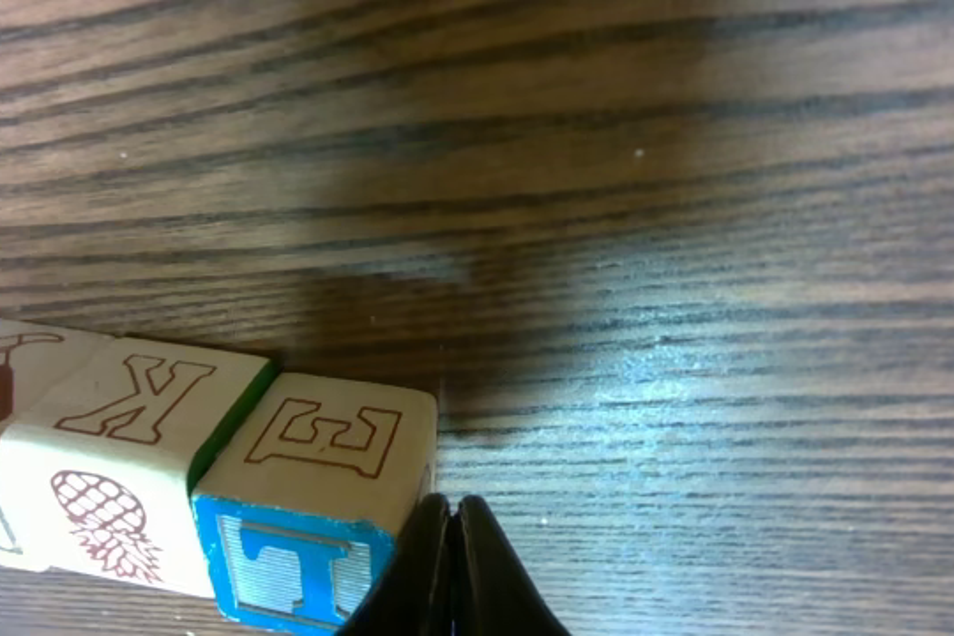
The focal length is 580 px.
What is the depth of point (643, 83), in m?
0.07
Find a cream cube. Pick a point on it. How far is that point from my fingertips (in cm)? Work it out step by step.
Where the fingertips would meet: pixel (447, 526), depth ≈ 9.5 cm
Cream cube: pixel (106, 451), depth ≈ 8.3 cm
Ahead = object depth - fingertip depth = 8.3 - 9.5 = -1.2 cm
Right of the fingertips ≈ -4.9 cm
Down from the fingertips ≈ -1.5 cm
Distance = √(ahead² + right² + down²) = √((-1.2)² + (-4.9)² + (-1.5)²) = 5.3 cm
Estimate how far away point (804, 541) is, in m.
0.10
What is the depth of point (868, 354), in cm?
8.5
